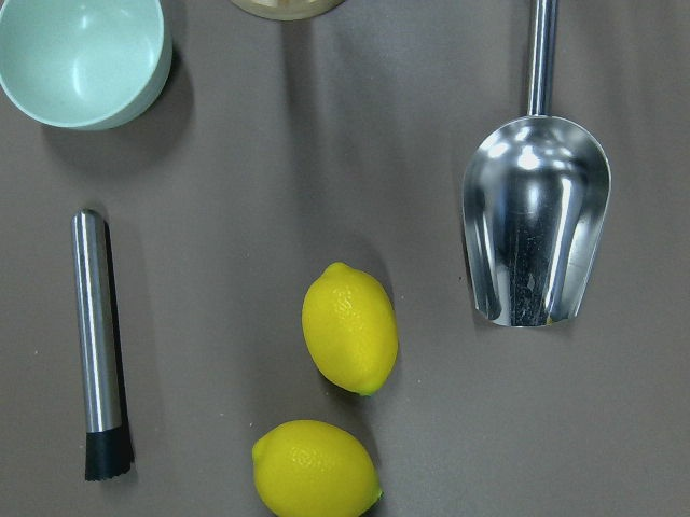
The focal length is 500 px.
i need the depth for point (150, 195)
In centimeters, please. approximately 40.8 cm
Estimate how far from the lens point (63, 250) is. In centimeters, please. approximately 41.3 cm
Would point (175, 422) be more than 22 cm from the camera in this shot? yes
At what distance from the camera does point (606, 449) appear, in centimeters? approximately 35.6 cm
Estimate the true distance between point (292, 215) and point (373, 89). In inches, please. approximately 4.6 in
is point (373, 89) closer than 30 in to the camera yes
